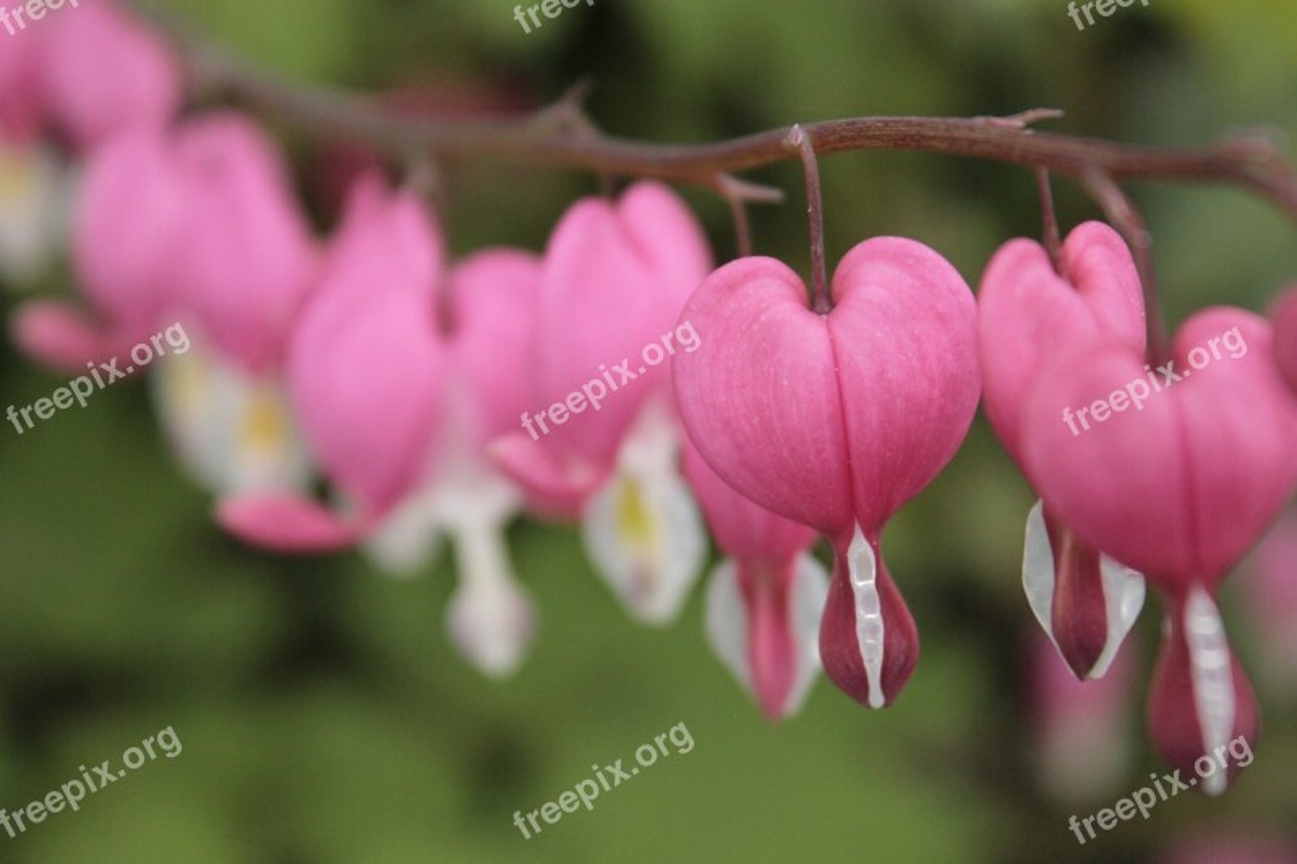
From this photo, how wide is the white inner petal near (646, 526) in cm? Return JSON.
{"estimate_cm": 0.7}
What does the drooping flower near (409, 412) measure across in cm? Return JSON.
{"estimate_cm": 1.9}
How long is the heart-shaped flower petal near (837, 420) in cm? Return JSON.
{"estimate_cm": 2.1}
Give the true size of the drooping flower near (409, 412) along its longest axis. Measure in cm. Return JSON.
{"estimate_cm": 3.0}
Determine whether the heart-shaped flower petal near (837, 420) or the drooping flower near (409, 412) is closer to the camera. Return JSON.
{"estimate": "heart-shaped flower petal"}
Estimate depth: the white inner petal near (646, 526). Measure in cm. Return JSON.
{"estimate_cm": 13.3}
